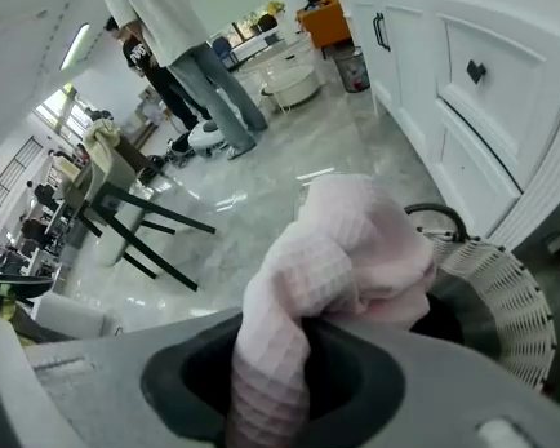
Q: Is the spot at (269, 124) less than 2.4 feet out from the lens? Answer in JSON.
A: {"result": false}
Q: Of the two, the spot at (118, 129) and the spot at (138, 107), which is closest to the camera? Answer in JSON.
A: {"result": "spot at (118, 129)"}
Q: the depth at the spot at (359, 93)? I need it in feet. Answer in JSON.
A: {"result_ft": 3.9}
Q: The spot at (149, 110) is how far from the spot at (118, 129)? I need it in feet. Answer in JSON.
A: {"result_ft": 17.1}
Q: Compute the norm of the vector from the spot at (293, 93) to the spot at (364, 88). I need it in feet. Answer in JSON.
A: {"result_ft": 1.8}
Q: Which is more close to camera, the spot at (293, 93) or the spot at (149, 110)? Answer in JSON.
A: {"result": "spot at (293, 93)"}
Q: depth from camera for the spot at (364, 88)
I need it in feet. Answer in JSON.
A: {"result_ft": 3.8}
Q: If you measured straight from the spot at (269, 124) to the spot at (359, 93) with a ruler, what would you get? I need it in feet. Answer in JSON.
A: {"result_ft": 2.5}
